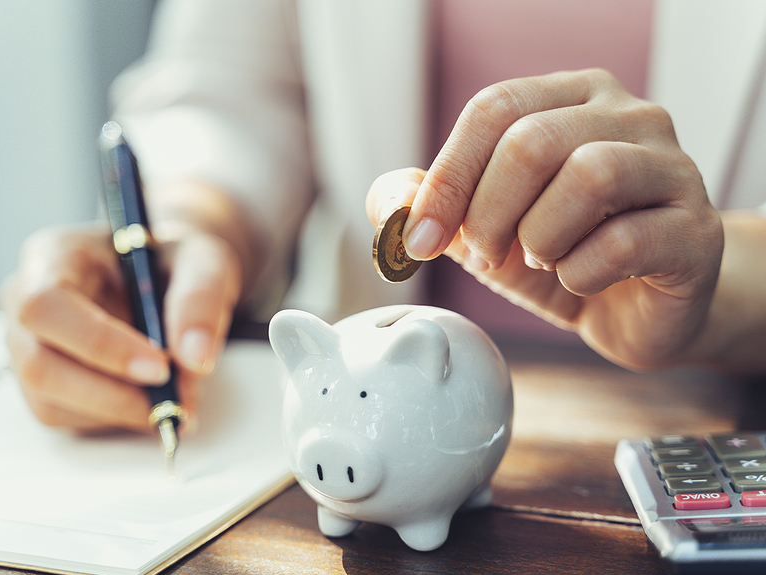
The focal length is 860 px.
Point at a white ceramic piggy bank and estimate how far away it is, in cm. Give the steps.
Position in the image: (392, 416)
Opposite edges: (296, 310), (472, 506)
Apparent size = sqrt((472 - 296)**2 + (506 - 310)**2) = 263 px
Actual size ~ 6.5 cm
Depth = focal length * actual size / apparent size = 860 * 6.5 / 263 = 21.3 cm
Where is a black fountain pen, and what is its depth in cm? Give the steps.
Position in the image: (138, 268)
Opposite edges: (111, 121), (171, 472)
Apparent size = sqrt((171 - 111)**2 + (472 - 121)**2) = 356 px
Actual size ~ 14.2 cm
Depth = focal length * actual size / apparent size = 860 * 14.2 / 356 = 34.3 cm
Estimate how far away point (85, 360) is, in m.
0.312
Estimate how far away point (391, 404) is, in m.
0.210
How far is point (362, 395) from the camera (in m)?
0.212
